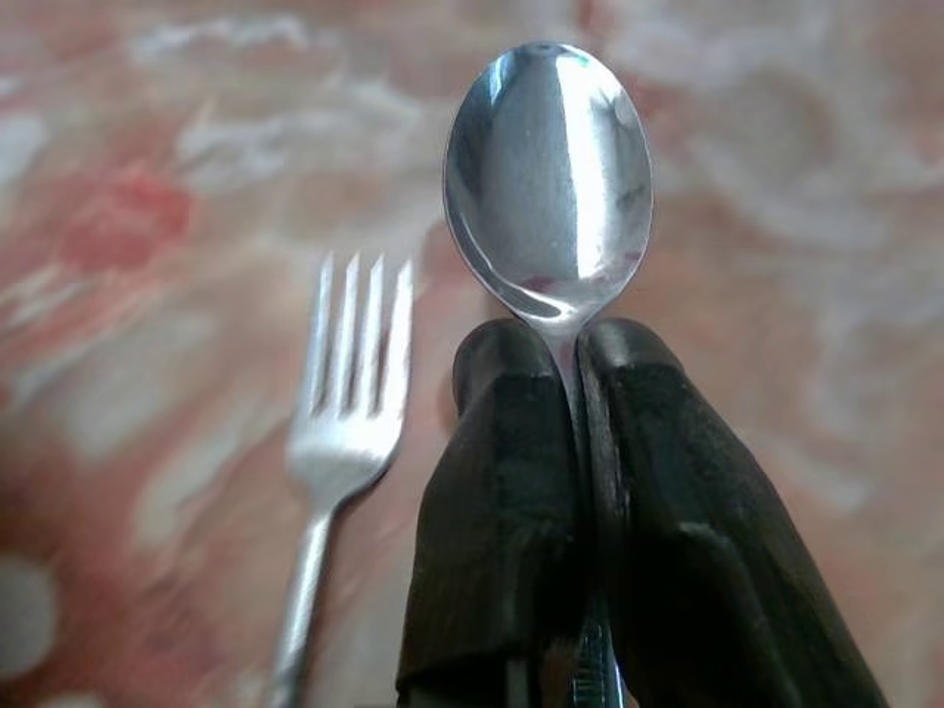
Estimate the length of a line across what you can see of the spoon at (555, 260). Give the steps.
Actual size ≈ 3.7 cm
Edge pixels: (465, 260), (640, 260)
Size in the image = 640 - 465 = 175 px
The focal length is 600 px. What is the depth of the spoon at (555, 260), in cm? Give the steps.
Distance from the camera = focal length * actual size / size in the image = 600 * 3.7 / 175 = 12.7 cm
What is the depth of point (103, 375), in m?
0.133
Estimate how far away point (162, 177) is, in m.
0.166
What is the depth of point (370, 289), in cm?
14.3
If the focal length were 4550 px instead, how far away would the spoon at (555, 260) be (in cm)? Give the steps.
Distance from the camera = focal length * actual size / size in the image = 4550 * 3.7 / 175 = 96.2 cm
